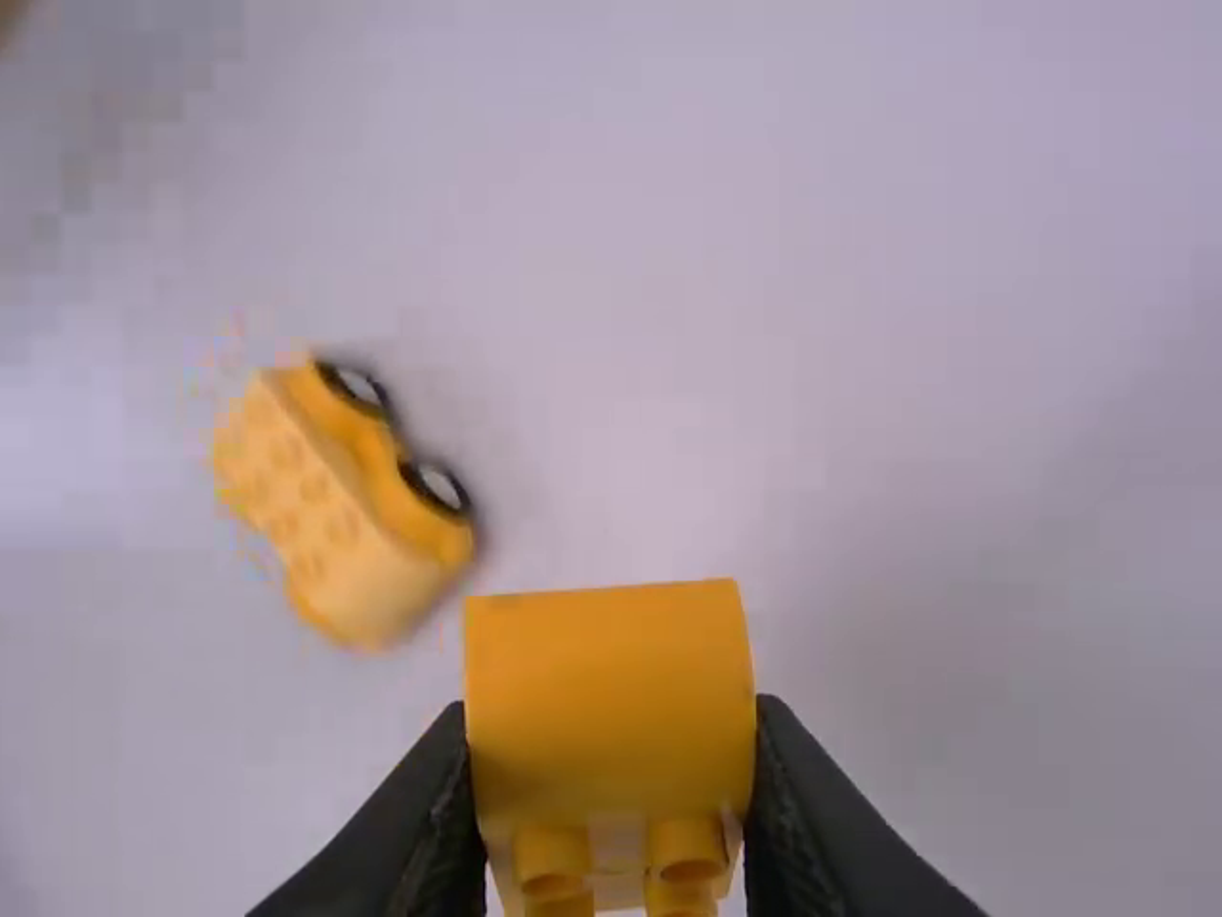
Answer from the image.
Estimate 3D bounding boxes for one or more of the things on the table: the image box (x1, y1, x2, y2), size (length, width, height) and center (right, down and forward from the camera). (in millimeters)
- yellow toy car: [212, 357, 475, 650]; [93, 51, 41]; [-83, 13, 243] mm

